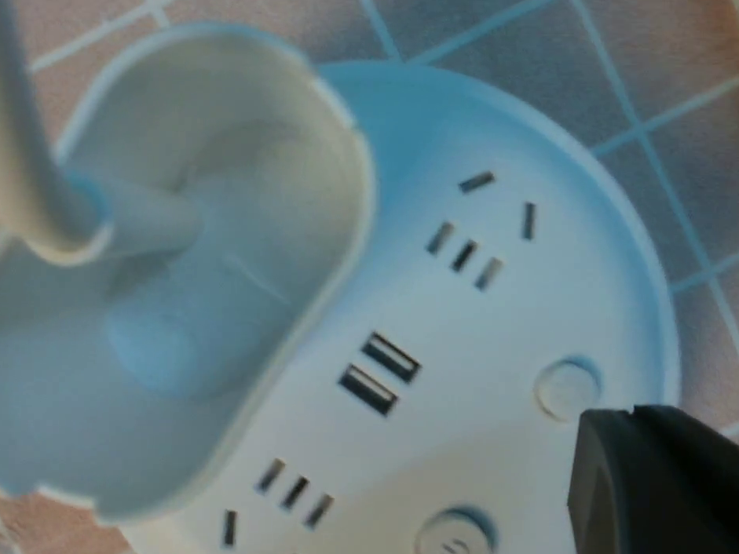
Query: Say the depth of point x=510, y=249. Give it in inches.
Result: roughly 5.5 in
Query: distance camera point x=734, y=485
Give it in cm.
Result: roughly 9.4 cm
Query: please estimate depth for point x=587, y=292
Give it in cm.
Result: roughly 14.1 cm
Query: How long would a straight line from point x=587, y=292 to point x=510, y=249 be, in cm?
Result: roughly 1.8 cm
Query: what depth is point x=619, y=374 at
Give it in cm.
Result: roughly 14.2 cm
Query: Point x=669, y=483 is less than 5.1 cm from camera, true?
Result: no
